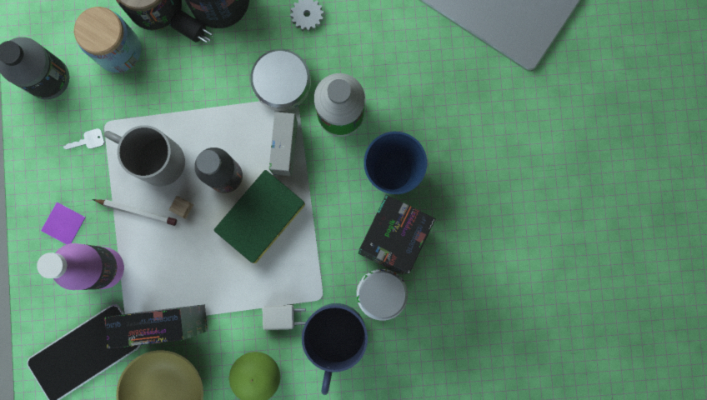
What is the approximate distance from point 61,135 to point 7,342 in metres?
0.862

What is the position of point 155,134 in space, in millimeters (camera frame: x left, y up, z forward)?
(276, 91, 1272)

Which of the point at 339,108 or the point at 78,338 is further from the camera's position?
the point at 78,338

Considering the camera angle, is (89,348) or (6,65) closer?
(6,65)

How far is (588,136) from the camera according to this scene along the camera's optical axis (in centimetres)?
132.3

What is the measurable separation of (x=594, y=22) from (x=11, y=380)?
144.2cm

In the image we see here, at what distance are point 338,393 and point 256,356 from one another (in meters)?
0.135

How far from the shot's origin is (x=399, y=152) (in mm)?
1311

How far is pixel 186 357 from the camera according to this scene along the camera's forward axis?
1295 mm

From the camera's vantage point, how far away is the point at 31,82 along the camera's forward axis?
1.226 meters

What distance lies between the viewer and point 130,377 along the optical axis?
4.191ft

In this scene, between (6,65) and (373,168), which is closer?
(6,65)

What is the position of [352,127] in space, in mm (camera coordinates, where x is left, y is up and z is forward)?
(2, 101, 1266)

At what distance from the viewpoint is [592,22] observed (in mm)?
1338

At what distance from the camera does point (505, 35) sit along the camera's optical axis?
132.4 cm

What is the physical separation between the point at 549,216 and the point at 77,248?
65.1 cm

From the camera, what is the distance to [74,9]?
4.391 ft
